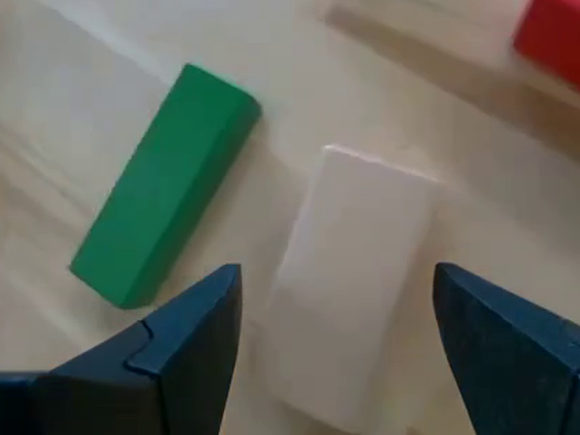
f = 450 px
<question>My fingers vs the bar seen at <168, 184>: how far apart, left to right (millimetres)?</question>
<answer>Best guess: 51 mm to the left.</answer>
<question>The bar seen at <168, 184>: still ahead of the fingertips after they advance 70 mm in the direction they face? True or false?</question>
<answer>false</answer>
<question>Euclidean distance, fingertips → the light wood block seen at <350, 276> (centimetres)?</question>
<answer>0.5 cm in a straight line.</answer>
